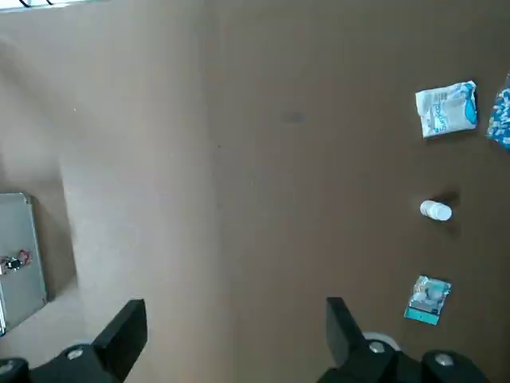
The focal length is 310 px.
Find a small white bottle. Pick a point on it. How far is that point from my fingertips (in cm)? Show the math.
Where the fingertips would meet: at (239, 301), depth ≈ 15.6 cm
Small white bottle: at (431, 209), depth ≈ 59.5 cm
Forward = object depth - fingertip depth = 59.5 - 15.6 = 43.9 cm
Right of the fingertips ≈ 34.9 cm
Down from the fingertips ≈ -2.2 cm
Distance = √(forward² + right² + down²) = √(43.9² + 34.9² + (-2.2)²) = 56.1 cm
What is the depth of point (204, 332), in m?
0.672
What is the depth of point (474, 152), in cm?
61.6
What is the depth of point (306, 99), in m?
0.605
